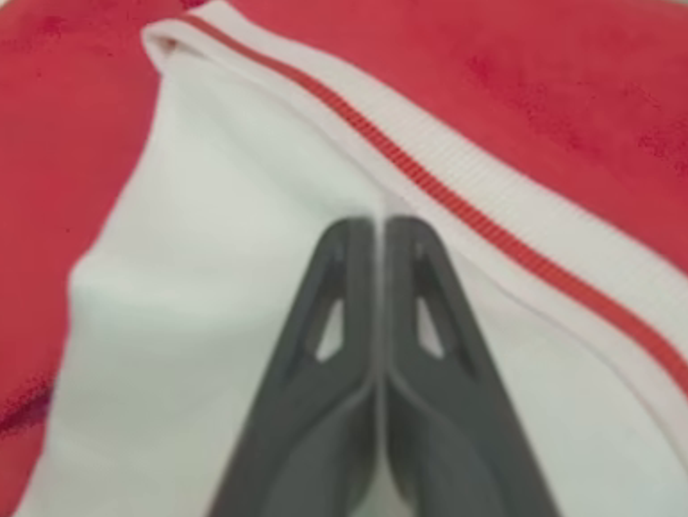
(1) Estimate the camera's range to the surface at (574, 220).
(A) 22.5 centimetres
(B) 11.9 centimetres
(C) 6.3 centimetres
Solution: B
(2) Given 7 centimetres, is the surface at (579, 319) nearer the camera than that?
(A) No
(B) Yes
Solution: A
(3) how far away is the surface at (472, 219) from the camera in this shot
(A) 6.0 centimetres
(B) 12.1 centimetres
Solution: B
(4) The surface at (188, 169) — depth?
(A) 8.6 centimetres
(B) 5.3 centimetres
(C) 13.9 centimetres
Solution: C
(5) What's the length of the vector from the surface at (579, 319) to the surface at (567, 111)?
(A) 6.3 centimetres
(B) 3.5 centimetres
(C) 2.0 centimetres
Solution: B
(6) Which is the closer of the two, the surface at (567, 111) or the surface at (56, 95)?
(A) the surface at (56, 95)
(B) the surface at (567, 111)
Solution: B
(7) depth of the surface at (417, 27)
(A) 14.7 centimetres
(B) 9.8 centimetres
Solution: A
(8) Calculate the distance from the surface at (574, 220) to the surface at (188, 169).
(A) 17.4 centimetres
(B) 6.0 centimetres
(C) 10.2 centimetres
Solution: B
